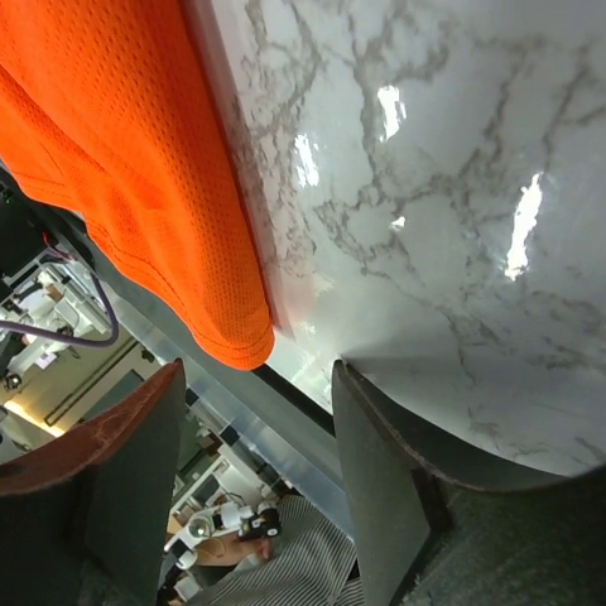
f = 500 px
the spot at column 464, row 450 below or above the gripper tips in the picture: below
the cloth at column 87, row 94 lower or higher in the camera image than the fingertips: higher
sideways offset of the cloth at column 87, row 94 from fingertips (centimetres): 2.8 left
